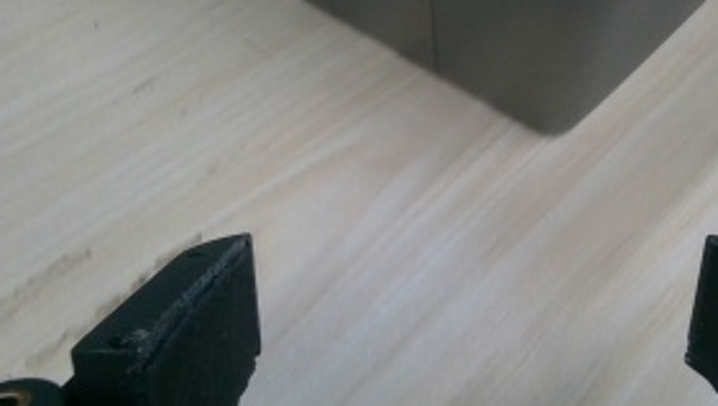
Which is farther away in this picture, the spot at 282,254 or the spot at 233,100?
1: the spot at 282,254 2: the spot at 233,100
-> 2
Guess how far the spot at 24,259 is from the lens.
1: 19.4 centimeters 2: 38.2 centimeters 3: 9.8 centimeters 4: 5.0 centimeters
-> 1
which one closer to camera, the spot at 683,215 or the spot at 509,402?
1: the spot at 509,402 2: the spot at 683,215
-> 1
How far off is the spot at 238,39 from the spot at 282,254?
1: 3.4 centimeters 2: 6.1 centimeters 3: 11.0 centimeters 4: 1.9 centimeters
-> 3
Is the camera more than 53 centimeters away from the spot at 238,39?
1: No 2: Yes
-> 1
